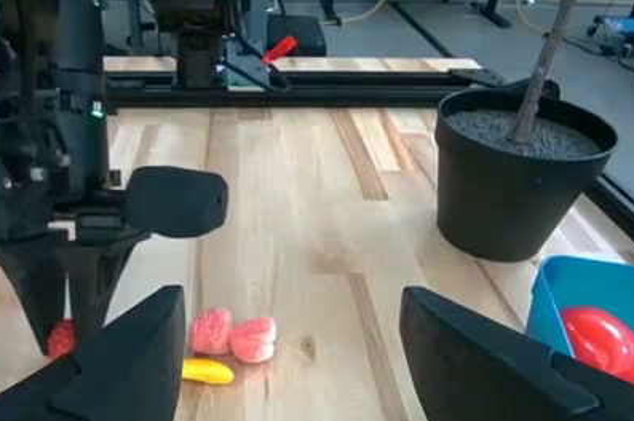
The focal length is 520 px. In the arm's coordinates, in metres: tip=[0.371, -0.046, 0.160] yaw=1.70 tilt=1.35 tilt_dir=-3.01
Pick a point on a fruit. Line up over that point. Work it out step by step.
Fruit: pixel (606, 343)
Going straight down, the gripper lands: below the picture
Gap right in the picture: about 0.173 m
Gap up in the picture: about 0.108 m
Picture right, in the arm's axes = (cos(yaw), sin(yaw)) = (cos(1.70), sin(1.70)) = (-0.129, 0.992)
Picture up, in the arm's axes = (-sin(yaw), cos(yaw)) = (-0.992, -0.129)
Move = gap right * picture right + gap up * picture up = 0.173 * (-0.129, 0.992) + 0.108 * (-0.992, -0.129) = (-0.129, 0.158) m
Target = tip + move = (0.371, -0.046) + (-0.129, 0.158) = (0.242, 0.112) m
Length of the move = sqrt((-0.129)^2 + 0.158^2) = 0.204 m
Already lined up (within 0.02 m)? 0.204 >= 0.02, so no
